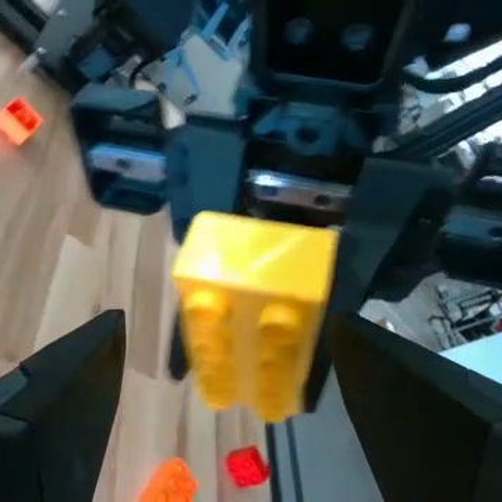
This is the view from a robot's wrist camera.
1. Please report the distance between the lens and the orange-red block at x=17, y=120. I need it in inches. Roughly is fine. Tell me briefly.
Looks like 16 in.
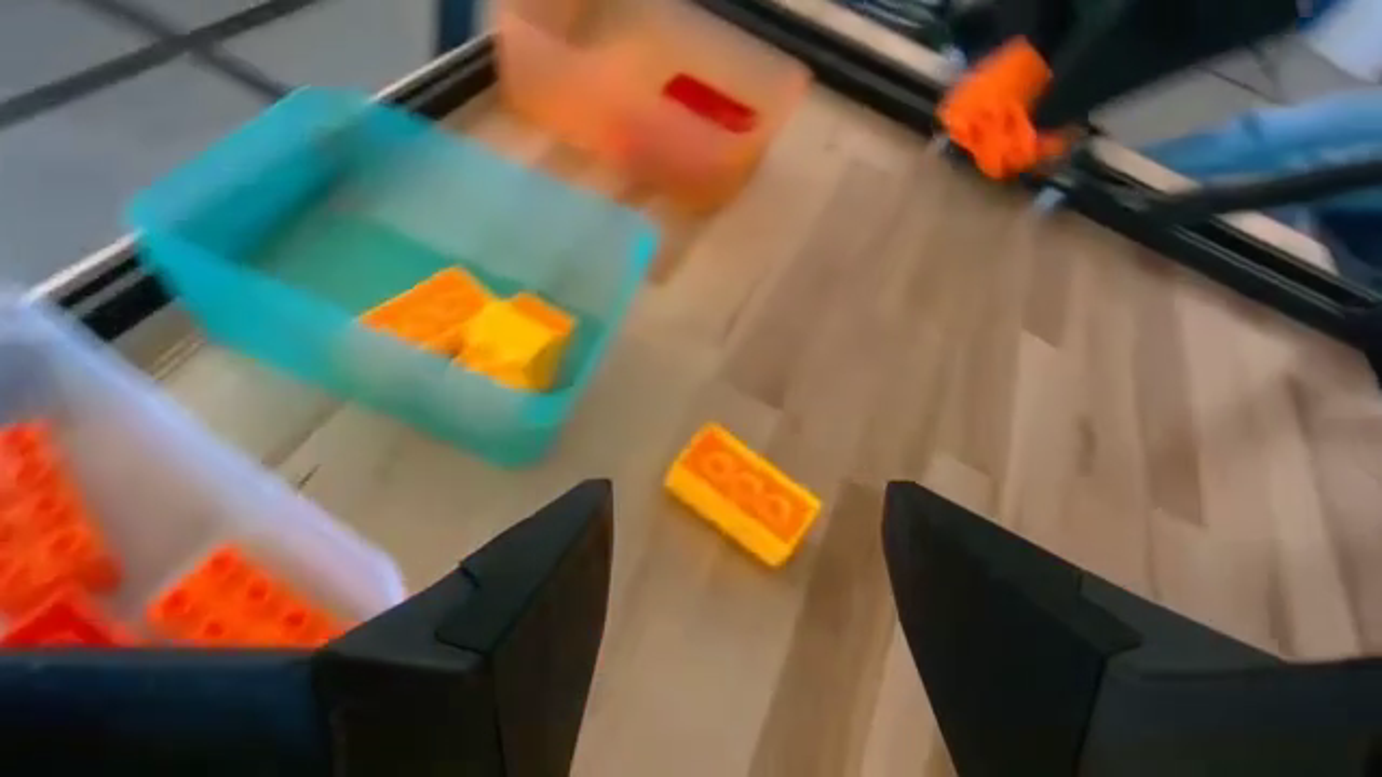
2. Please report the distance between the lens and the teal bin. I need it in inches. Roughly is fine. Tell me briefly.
Looks like 15 in.
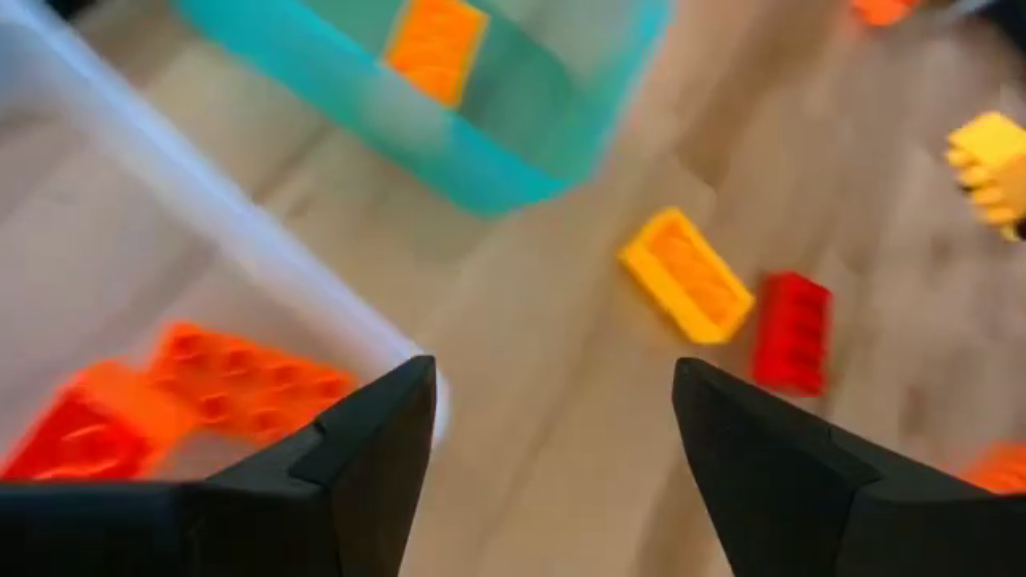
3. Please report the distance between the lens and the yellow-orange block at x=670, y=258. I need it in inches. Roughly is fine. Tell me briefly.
Looks like 10 in.
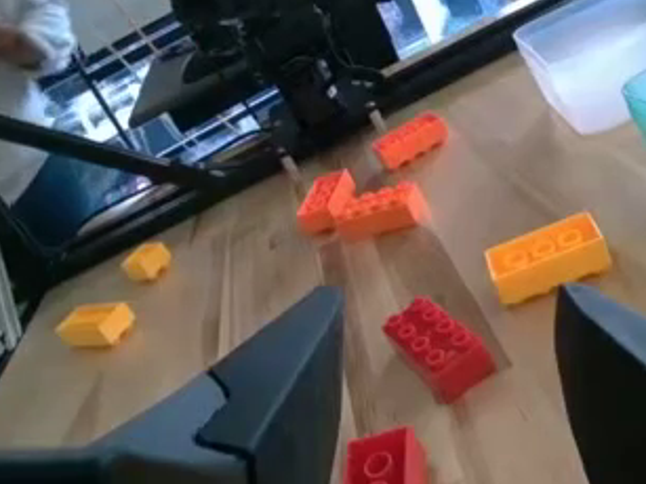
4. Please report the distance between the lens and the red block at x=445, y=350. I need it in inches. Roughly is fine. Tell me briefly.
Looks like 14 in.
